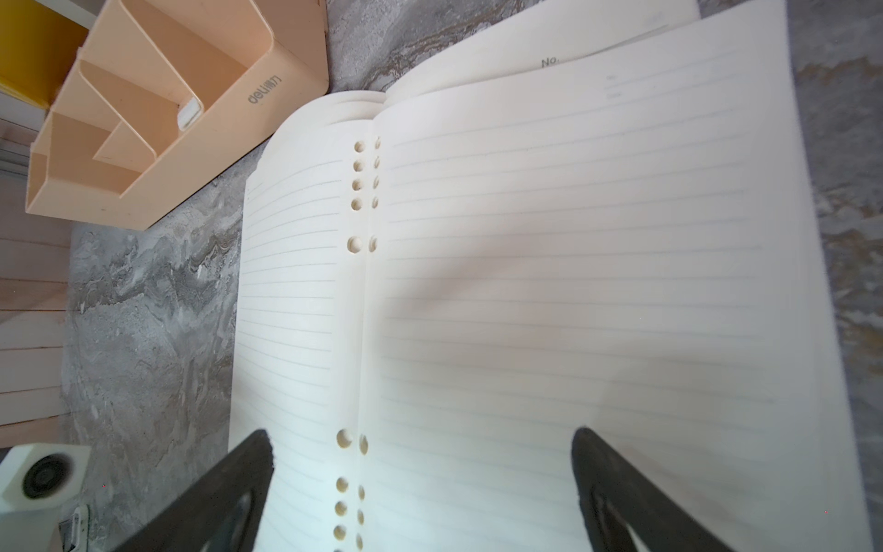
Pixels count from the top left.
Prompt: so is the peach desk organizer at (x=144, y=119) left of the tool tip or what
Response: yes

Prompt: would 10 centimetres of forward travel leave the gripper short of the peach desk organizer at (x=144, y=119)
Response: yes

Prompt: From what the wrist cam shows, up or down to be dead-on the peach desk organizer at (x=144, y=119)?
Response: Nudge it up.

